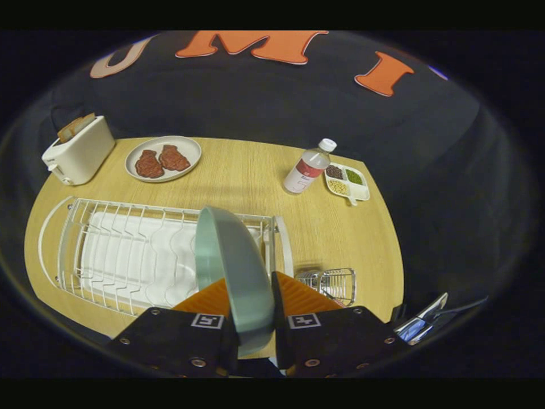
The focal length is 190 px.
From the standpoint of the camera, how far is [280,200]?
450 millimetres

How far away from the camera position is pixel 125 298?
0.772 feet

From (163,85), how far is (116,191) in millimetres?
383

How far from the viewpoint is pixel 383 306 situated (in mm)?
383

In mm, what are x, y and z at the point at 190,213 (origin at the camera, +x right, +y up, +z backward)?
(-170, -21, -360)

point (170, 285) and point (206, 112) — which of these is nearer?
point (170, 285)

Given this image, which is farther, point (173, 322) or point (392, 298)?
point (392, 298)

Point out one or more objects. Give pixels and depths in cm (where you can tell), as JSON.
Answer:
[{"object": "wire basket", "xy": [335, 282]}, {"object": "green plate", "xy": [230, 272], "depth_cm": 9.3}, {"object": "dish rack", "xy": [110, 256], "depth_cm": 26.4}]

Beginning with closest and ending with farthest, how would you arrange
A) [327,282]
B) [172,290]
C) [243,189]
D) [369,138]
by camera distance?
[172,290] < [327,282] < [243,189] < [369,138]

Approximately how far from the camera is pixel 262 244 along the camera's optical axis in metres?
0.37

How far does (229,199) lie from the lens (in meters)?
0.41

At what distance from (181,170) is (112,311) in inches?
16.41

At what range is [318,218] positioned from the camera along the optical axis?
456mm

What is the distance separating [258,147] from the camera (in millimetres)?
523

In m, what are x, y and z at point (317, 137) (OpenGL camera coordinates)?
(0.166, 0.276, -0.623)

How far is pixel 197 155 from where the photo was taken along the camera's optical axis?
429 mm

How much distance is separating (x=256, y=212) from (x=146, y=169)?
0.30 metres

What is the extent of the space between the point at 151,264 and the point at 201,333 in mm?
316
